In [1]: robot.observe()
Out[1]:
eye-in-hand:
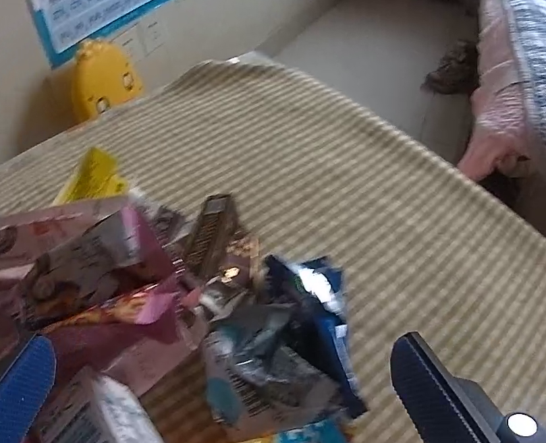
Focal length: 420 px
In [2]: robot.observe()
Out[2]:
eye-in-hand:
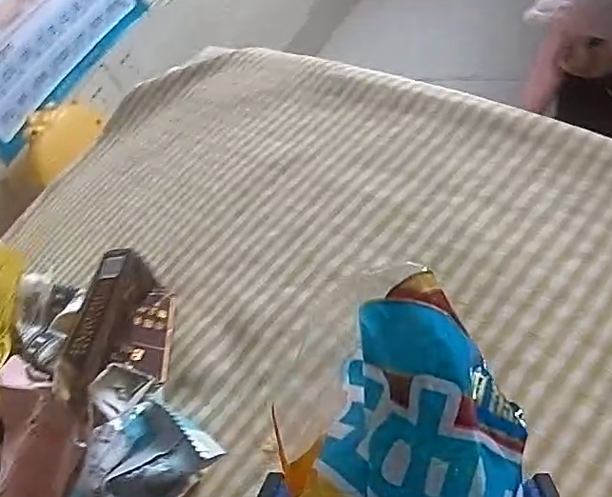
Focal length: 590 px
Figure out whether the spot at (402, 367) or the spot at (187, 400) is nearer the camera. the spot at (402, 367)
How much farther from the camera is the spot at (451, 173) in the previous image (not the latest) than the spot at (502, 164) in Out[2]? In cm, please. 7.6 centimeters
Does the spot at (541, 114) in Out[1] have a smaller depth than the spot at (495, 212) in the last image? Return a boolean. false
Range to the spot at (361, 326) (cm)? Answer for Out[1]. 26.7 centimeters
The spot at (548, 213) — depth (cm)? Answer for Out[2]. 25.4 centimeters
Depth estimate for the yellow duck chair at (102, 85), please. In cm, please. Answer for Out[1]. 69.3 centimeters
